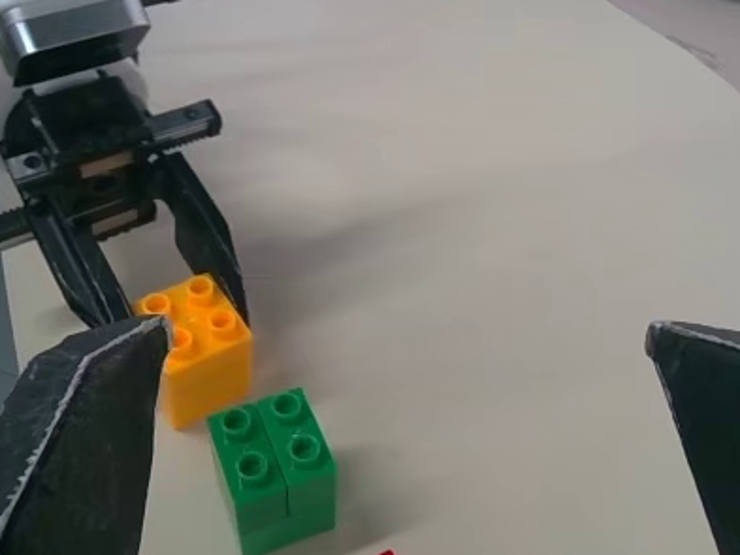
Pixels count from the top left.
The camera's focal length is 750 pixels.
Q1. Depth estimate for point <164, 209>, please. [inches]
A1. Close to 13.0in.

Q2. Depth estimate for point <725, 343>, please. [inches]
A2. Close to 3.4in.

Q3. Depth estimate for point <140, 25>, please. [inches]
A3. Close to 8.9in.

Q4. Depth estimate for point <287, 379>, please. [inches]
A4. Close to 10.8in.

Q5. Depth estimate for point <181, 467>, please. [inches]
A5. Close to 9.8in.

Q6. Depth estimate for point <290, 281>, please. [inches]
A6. Close to 12.1in.

